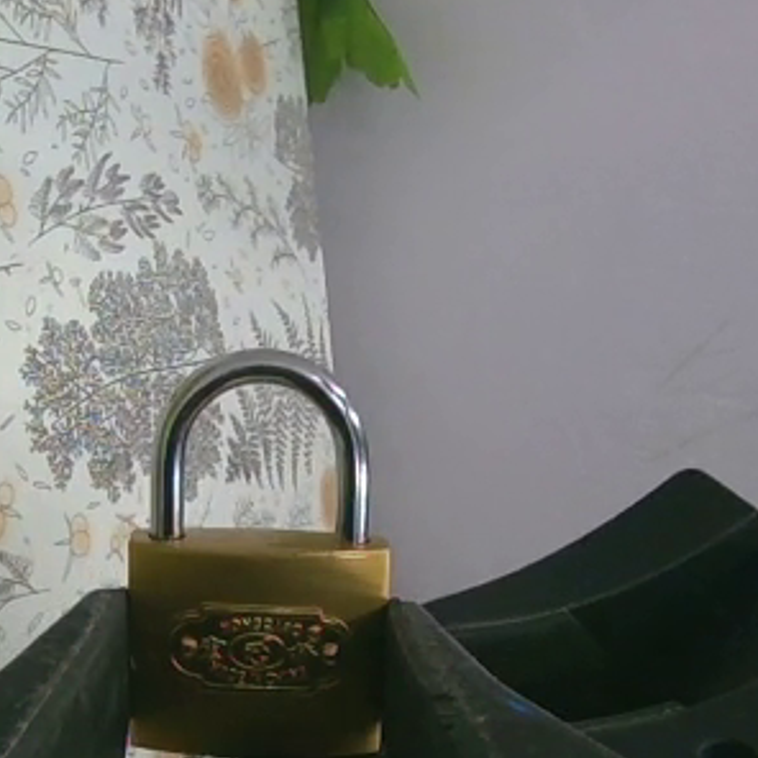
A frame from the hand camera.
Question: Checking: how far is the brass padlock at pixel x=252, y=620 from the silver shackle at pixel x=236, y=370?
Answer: 3.5 centimetres

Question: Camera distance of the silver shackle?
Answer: I'd say 14.1 centimetres.

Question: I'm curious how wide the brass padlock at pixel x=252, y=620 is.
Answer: It's about 3.5 centimetres across.

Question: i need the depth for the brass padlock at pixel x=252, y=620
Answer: Maybe 13.5 centimetres.

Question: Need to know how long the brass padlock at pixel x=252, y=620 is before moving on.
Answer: 5.6 centimetres end to end.

